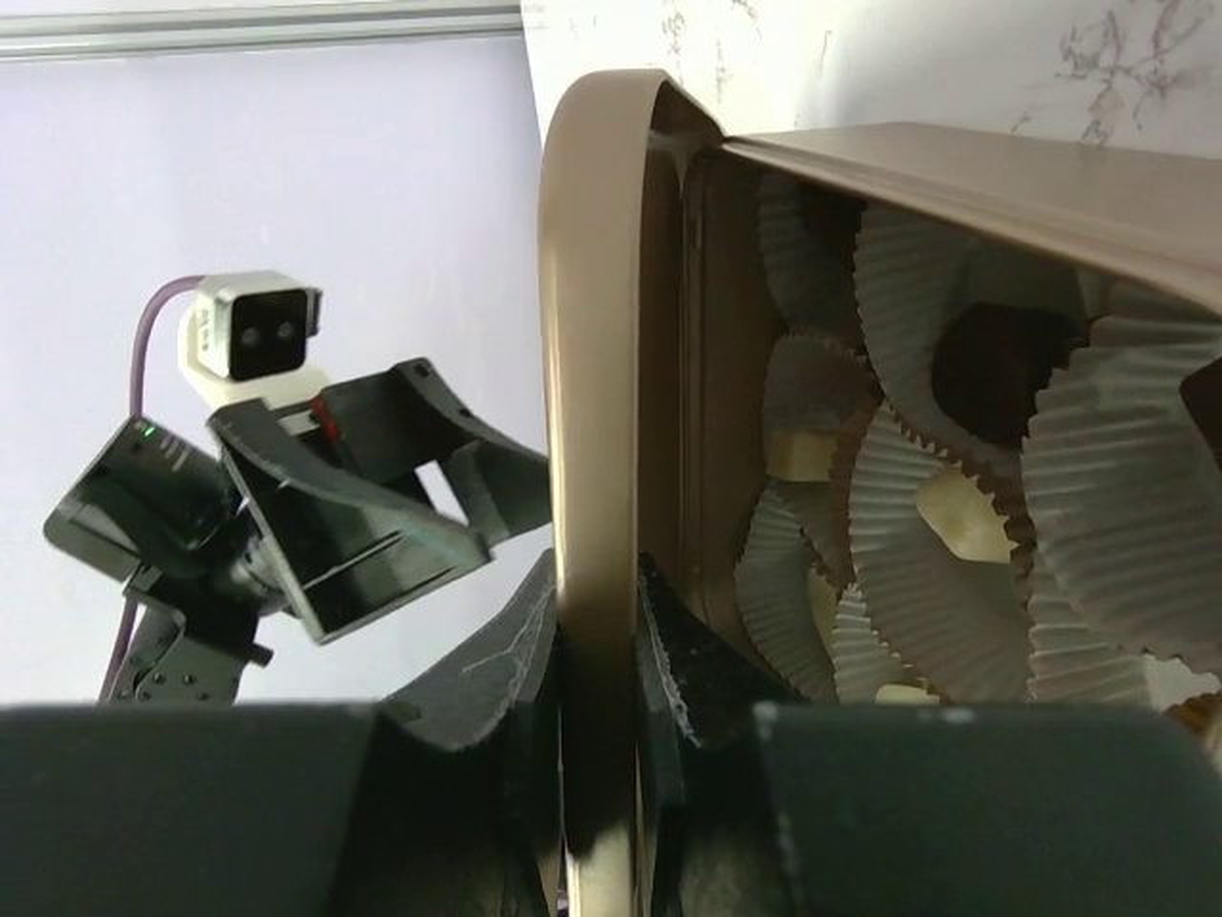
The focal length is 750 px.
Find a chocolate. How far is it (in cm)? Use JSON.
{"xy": [999, 354], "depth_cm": 15.8}
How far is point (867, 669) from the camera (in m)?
0.24
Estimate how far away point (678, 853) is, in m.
0.06
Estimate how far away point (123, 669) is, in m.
0.37
